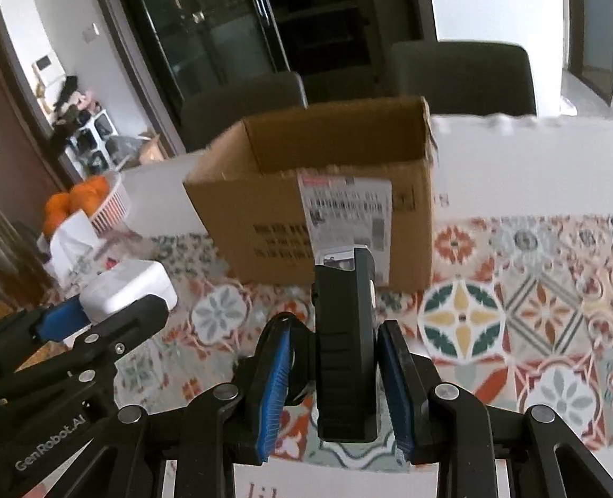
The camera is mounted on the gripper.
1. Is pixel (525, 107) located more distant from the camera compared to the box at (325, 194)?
Yep
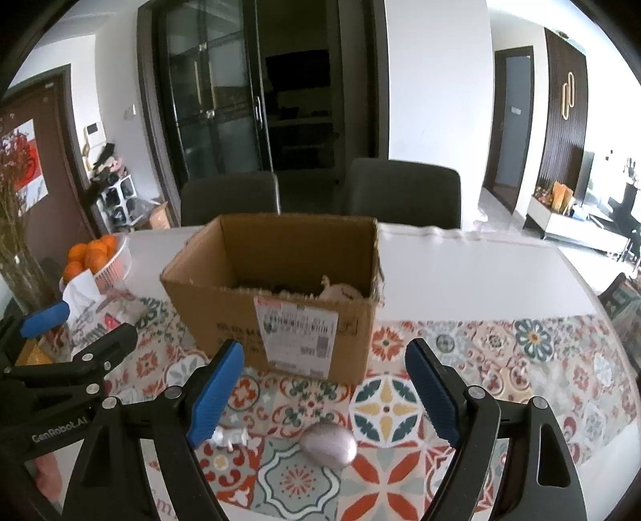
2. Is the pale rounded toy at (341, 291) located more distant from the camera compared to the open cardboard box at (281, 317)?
Yep
